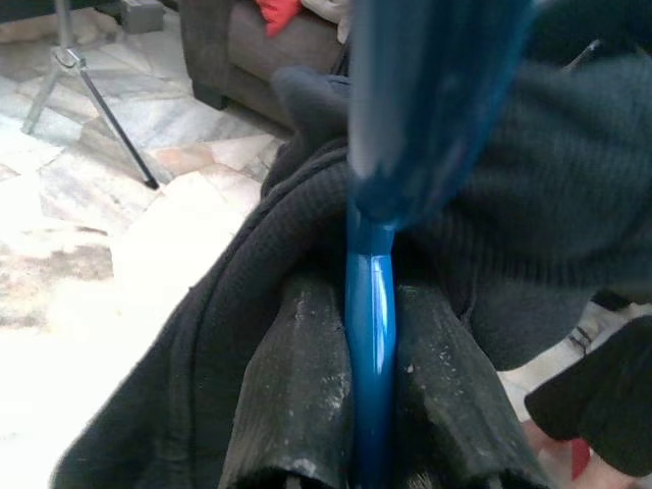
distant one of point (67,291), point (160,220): point (160,220)
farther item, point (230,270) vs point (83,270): point (83,270)
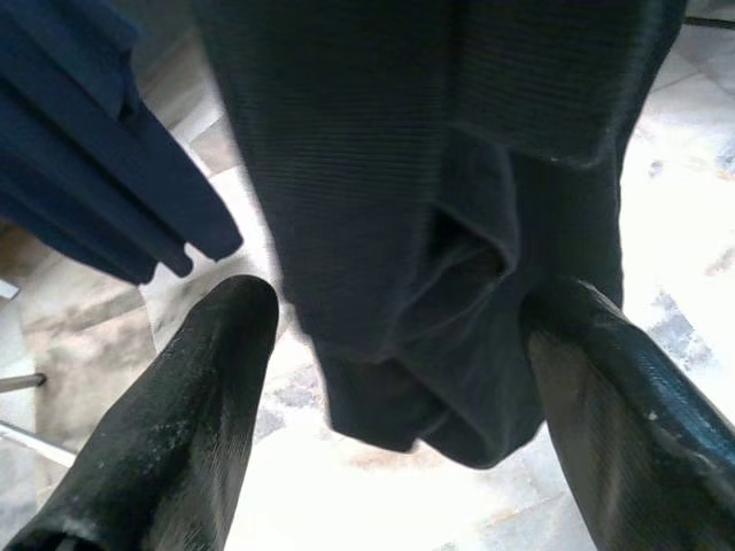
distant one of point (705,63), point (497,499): point (705,63)
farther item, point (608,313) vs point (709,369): point (709,369)
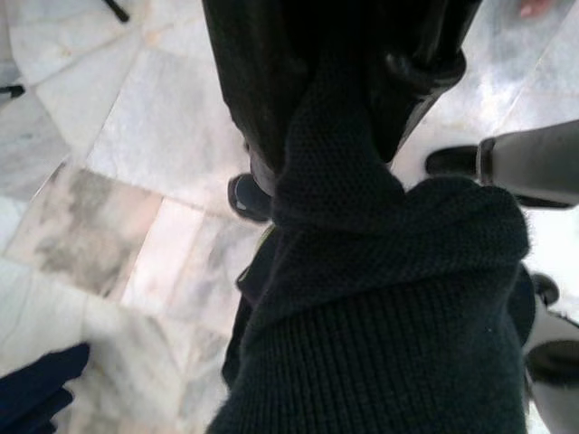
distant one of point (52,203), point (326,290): point (52,203)
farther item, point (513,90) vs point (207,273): point (207,273)
